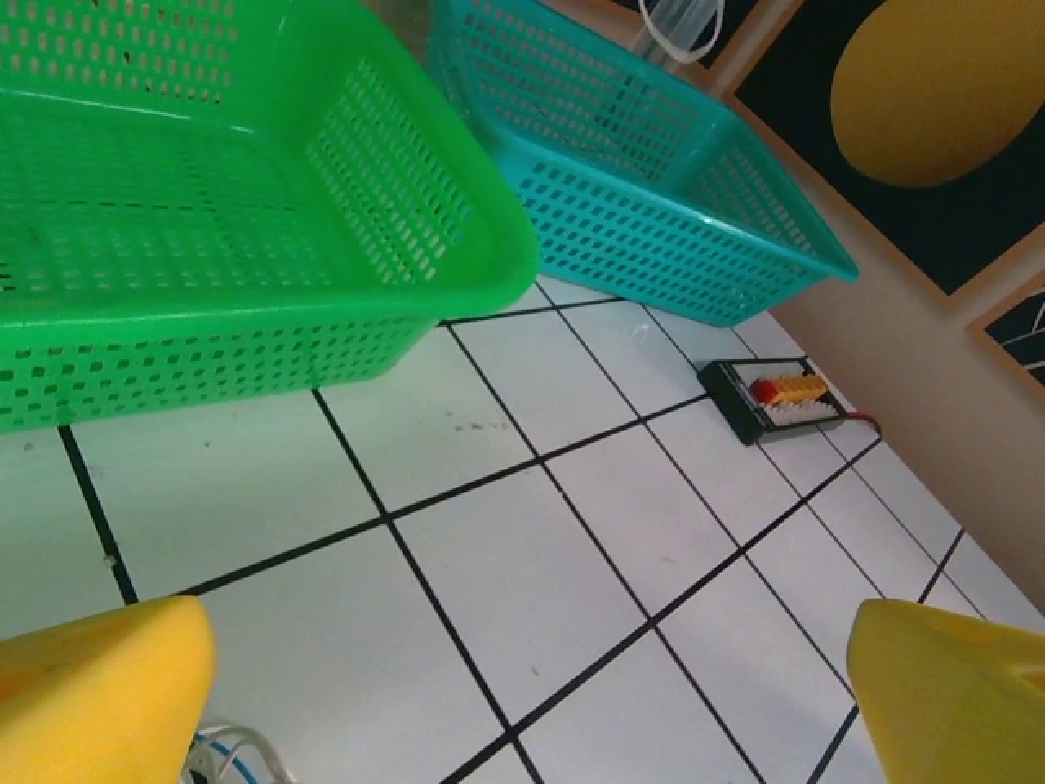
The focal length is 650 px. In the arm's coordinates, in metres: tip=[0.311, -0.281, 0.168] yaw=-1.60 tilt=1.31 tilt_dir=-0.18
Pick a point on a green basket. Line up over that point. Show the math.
Green basket: pixel (249, 203)
Spot straight below the gripper: below the image
Gap right in the image ≈ -0.095 m
Gap up in the image ≈ 0.285 m
Image right, in the arm's axes = (cos(yaw), sin(yaw)) = (cos(-1.60), sin(-1.60)) = (-0.029, -1.000)
Image up, in the arm's axes = (-sin(yaw), cos(yaw)) = (1.000, -0.029)
Move = gap right * image right + gap up * image up = -0.095 * (-0.029, -1.000) + 0.285 * (1.000, -0.029) = (0.288, 0.087) m
New position = tip + move = (0.311, -0.281) + (0.288, 0.087) = (0.599, -0.194) m
Distance to move = sqrt(0.288^2 + 0.087^2) = 0.301 m
Lined up to begin with (within 0.02 m)? 0.301 >= 0.02, so no
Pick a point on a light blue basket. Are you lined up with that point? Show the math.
Light blue basket: pixel (658, 200)
Spot straight below the gripper: below the image
Gap right in the image ≈ 0.116 m
Gap up in the image ≈ 0.320 m
Image right, in the arm's axes = (cos(yaw), sin(yaw)) = (cos(-1.60), sin(-1.60)) = (-0.029, -1.000)
Image up, in the arm's axes = (-sin(yaw), cos(yaw)) = (1.000, -0.029)
Move = gap right * image right + gap up * image up = 0.116 * (-0.029, -1.000) + 0.320 * (1.000, -0.029) = (0.317, -0.125) m
New position = tip + move = (0.311, -0.281) + (0.317, -0.125) = (0.628, -0.406) m
Distance to move = sqrt(0.317^2 + (-0.125)^2) = 0.341 m
Lined up (within 0.02 m)? 0.341 >= 0.02, so no
